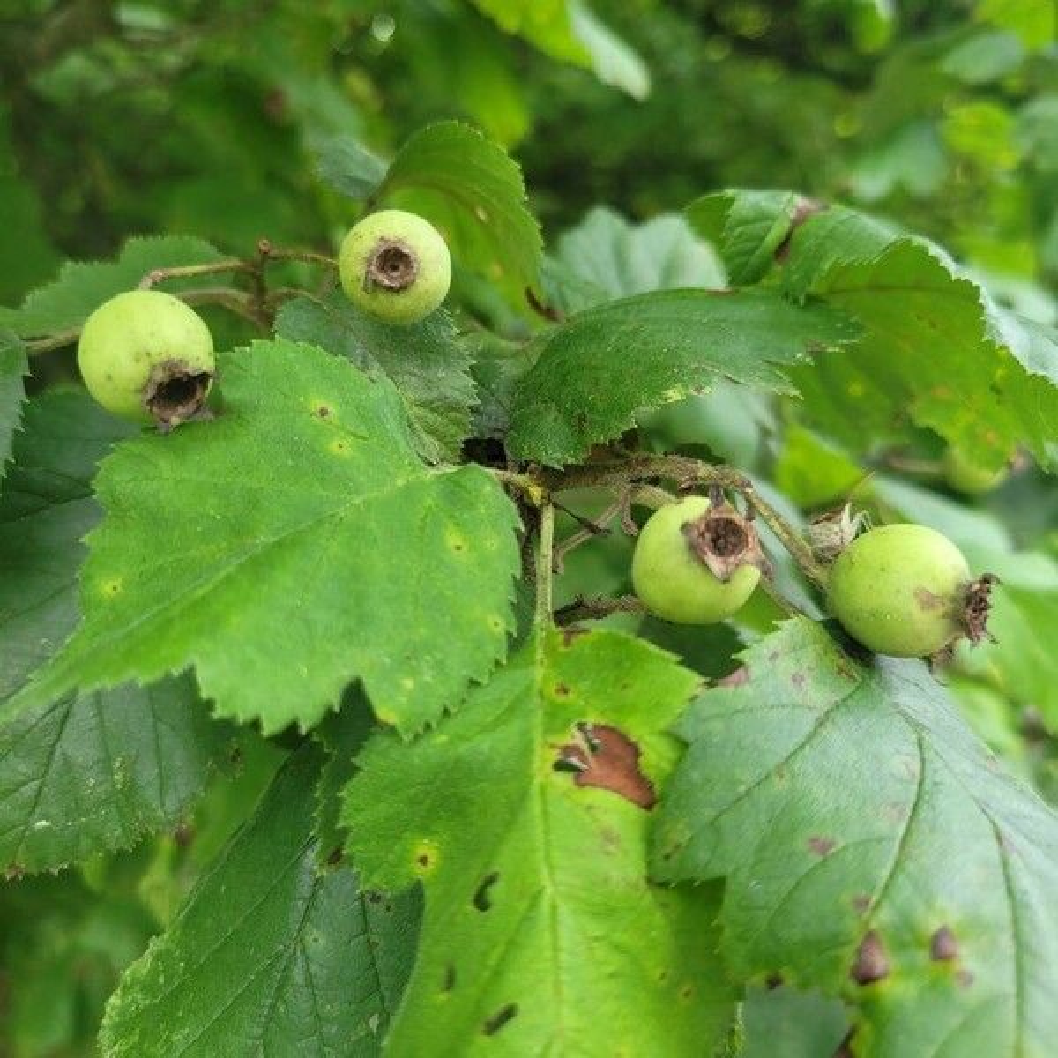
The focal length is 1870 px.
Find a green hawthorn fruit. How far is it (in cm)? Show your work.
Pixel: (907, 591)
Opposite edges: (831, 573), (986, 610)
Apparent size = sqrt((986 - 831)^2 + (610 - 573)^2) = 159 px
Actual size: about 1.7 cm
Distance = focal length * actual size / apparent size = 1870 * 1.7 / 159 = 20.0 cm
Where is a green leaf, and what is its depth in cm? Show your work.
Pixel: (295, 556)
Opposite edges: (87, 563), (514, 549)
Apparent size = sqrt((514 - 87)^2 + (563 - 549)^2) = 427 px
Actual size: about 4.4 cm
Distance = focal length * actual size / apparent size = 1870 * 4.4 / 427 = 19.3 cm
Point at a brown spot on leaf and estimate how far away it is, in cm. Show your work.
Pixel: (609, 766)
Opposite edges: (566, 745), (656, 797)
Apparent size = sqrt((656 - 566)^2 + (797 - 745)^2) = 104 px
Actual size: about 1.0 cm
Distance = focal length * actual size / apparent size = 1870 * 1.0 / 104 = 18.0 cm
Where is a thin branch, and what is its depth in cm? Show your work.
Pixel: (686, 480)
Opposite edges: (542, 473), (824, 568)
Apparent size = sqrt((824 - 542)^2 + (568 - 473)^2) = 298 px
Actual size: about 3.3 cm
Distance = focal length * actual size / apparent size = 1870 * 3.3 / 298 = 20.7 cm
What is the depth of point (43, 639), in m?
0.21
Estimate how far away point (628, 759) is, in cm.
18.7
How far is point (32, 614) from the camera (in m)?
0.22
